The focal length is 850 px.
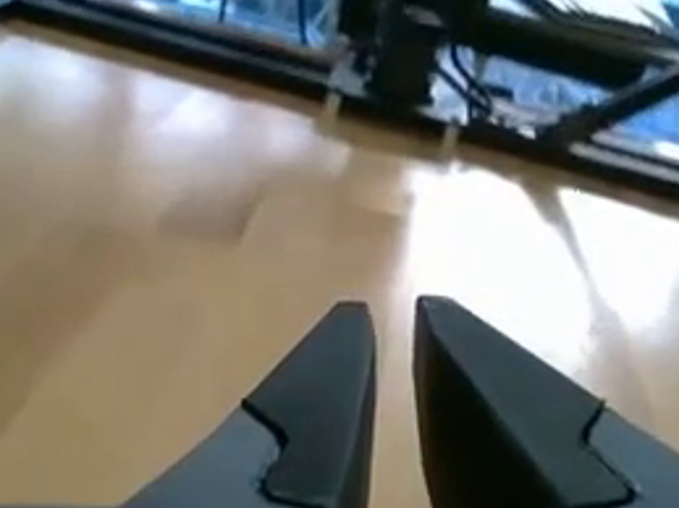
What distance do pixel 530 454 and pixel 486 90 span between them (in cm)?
77.1

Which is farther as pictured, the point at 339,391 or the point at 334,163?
the point at 334,163

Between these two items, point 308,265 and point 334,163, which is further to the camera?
point 334,163

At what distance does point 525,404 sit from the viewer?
7.6cm

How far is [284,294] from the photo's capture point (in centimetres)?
46.3

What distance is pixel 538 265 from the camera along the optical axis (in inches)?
22.99

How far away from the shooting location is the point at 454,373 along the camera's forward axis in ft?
0.28

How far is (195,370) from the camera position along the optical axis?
0.39 m

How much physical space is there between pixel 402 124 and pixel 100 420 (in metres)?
0.48

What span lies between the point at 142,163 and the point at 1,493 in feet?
0.98

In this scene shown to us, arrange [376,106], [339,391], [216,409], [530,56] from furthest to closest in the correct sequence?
[530,56] → [376,106] → [216,409] → [339,391]

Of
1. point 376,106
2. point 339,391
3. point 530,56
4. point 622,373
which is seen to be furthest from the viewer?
point 530,56

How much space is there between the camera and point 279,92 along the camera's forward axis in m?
0.76

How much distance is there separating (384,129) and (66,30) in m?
0.31

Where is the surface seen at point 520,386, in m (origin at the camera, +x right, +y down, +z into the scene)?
(0.016, 0.012, 0.080)

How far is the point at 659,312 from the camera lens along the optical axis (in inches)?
22.37

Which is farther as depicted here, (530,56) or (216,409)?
(530,56)

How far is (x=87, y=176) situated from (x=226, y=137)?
0.466 feet

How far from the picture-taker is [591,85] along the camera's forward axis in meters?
1.04

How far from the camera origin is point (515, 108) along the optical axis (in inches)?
31.25

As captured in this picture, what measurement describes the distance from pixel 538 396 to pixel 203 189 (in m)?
0.49

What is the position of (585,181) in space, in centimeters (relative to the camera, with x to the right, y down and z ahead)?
(21.5, -6.4, 75.6)

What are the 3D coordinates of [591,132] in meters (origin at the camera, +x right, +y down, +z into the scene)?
(0.220, -0.108, 0.754)
